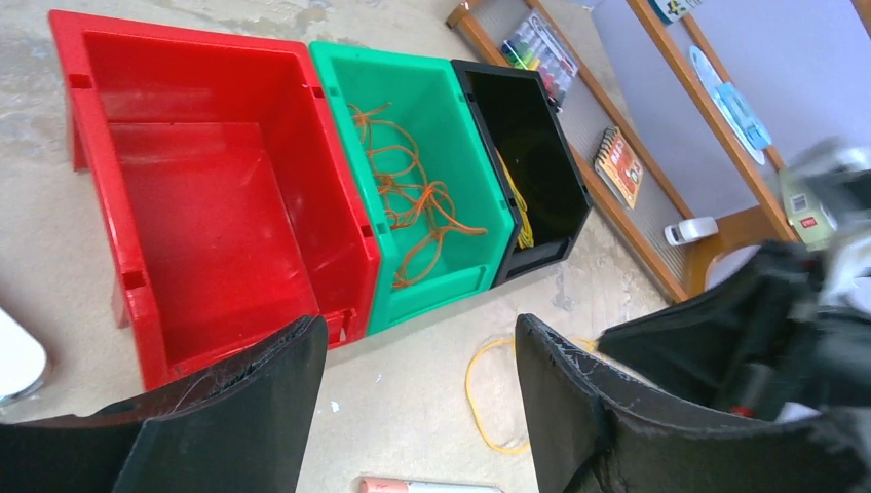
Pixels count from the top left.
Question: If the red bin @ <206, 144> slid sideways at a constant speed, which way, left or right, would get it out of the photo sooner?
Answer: left

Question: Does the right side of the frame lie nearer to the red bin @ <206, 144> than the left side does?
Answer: no

